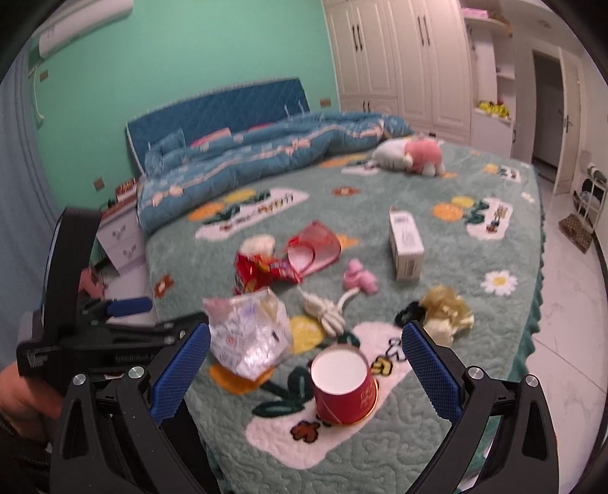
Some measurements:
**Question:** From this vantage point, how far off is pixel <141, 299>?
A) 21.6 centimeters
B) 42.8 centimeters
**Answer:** A)

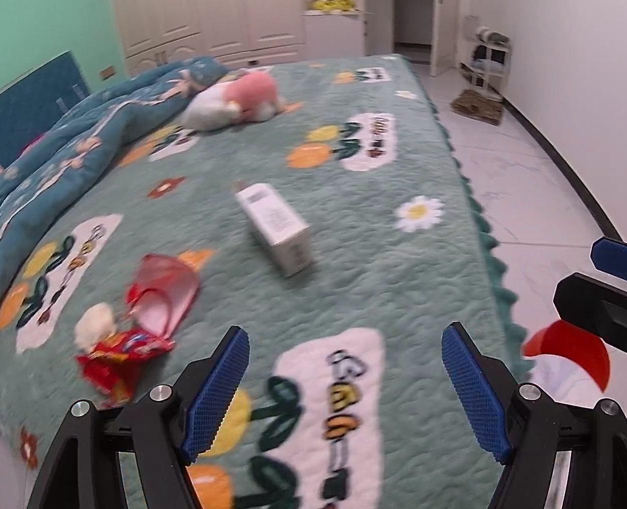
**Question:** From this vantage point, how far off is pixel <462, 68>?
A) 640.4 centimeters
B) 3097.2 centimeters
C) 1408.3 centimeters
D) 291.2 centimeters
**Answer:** D)

